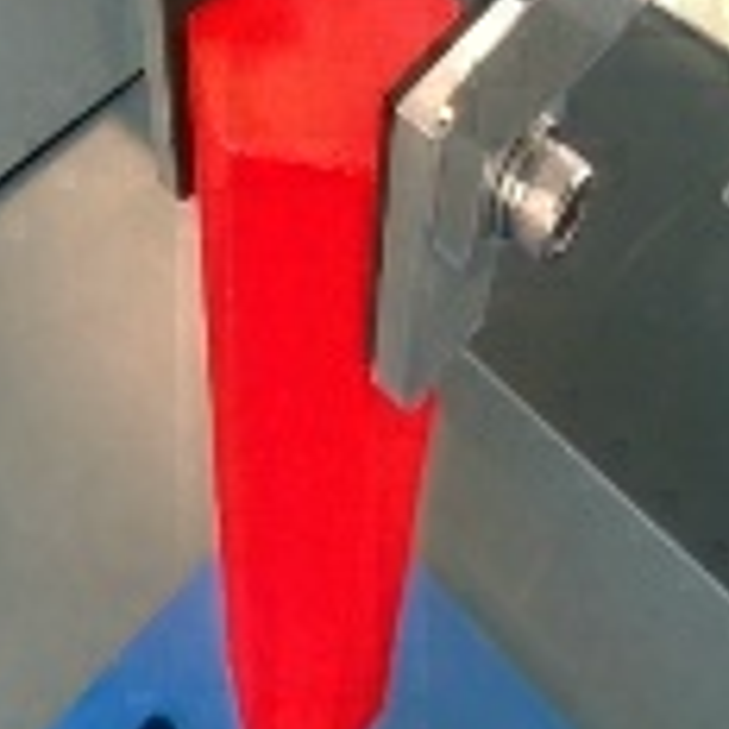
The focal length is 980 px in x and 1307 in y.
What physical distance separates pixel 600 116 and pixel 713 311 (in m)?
0.071

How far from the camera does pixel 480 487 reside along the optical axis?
45.6cm

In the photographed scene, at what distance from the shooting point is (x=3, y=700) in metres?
0.387

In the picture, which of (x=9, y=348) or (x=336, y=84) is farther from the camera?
(x=9, y=348)

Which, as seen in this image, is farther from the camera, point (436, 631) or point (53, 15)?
point (53, 15)

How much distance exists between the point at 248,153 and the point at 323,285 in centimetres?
1.9

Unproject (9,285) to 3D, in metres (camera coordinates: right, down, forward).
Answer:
(-0.184, -0.031, 0.494)

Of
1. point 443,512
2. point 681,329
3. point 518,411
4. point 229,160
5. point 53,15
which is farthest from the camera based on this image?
point 53,15

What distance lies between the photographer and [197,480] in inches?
17.55

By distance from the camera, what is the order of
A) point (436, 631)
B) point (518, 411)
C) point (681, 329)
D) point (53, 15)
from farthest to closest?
point (53, 15)
point (518, 411)
point (681, 329)
point (436, 631)

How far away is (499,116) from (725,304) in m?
0.297

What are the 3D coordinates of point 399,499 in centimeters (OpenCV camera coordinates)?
(0.6, 1.8, 17.3)

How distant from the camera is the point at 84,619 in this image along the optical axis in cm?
40.8

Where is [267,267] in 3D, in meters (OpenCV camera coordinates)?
(-0.014, -0.010, 0.141)

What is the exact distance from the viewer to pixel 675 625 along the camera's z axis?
43.0cm

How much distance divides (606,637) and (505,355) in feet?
0.365

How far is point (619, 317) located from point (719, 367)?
0.043m

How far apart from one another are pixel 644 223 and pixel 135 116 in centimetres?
29.8

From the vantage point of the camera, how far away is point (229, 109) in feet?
0.440

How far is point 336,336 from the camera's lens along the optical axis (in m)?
0.146

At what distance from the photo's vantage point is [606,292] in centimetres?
42.4

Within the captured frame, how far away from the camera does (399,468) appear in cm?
16.7

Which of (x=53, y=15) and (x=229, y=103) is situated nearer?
(x=229, y=103)
